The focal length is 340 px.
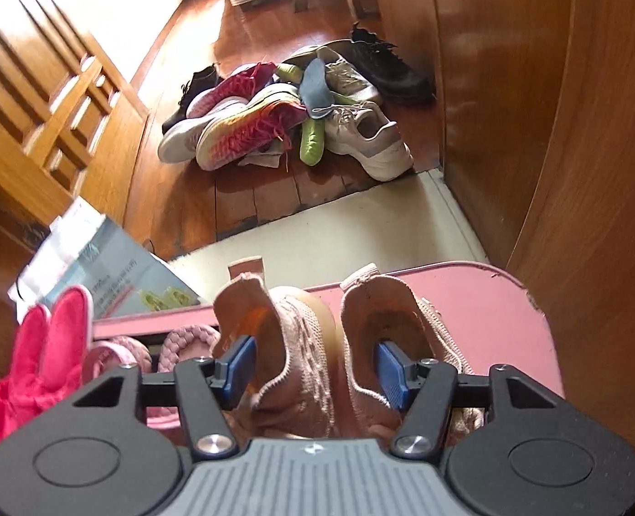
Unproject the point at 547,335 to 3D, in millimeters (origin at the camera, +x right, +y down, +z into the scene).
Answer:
(148, 49, 179)

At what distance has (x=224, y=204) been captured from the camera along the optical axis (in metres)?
0.717

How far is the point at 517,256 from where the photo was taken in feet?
0.922

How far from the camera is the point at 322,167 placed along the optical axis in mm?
685

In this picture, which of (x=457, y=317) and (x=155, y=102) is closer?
(x=457, y=317)

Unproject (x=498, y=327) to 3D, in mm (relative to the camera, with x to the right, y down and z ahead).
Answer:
(116, 44, 193)

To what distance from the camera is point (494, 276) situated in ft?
0.690

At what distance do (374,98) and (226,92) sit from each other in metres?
0.398

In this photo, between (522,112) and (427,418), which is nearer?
(427,418)

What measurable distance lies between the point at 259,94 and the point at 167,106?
62.1 cm

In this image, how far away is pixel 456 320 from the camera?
204 mm

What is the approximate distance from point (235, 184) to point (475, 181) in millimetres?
507

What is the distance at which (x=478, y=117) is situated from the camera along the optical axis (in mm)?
356

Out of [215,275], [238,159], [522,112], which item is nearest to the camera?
[522,112]

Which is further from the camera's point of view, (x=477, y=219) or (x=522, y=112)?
(x=477, y=219)

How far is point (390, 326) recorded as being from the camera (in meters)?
0.140

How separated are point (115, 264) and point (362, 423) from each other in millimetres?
415

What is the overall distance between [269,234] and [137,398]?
1.884 ft

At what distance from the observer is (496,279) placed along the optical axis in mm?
209

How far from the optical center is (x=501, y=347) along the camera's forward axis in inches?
7.33

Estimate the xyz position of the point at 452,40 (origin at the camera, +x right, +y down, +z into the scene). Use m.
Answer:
(0.161, -0.257, 0.319)

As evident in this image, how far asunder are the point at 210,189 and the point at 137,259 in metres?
0.348

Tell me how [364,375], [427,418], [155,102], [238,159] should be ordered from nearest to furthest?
[427,418] → [364,375] → [238,159] → [155,102]
